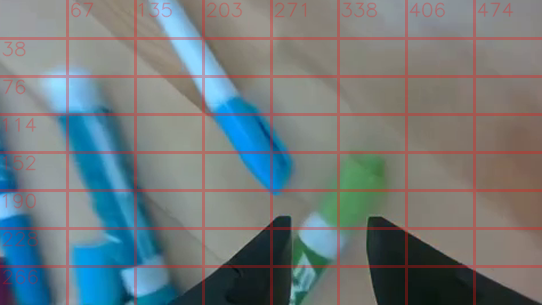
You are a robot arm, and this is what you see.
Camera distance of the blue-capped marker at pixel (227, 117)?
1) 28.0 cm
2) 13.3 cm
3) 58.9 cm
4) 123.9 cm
2)
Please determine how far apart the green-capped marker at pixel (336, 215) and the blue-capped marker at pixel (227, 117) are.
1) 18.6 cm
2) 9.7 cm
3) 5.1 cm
3)
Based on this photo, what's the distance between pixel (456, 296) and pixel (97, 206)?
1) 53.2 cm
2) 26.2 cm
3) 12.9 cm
3)
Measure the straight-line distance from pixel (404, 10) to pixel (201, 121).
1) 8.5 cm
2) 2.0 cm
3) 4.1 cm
1)
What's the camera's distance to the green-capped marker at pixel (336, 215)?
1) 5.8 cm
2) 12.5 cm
2)
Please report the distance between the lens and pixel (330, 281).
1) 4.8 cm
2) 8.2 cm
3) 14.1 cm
3)
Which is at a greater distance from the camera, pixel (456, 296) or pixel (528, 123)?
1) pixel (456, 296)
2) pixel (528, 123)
2)
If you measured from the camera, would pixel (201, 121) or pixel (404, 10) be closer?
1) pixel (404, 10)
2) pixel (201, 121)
1)
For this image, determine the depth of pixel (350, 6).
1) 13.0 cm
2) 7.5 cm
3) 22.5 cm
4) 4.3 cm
1)
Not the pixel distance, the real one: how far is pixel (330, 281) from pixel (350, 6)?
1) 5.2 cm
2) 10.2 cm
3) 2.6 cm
2)
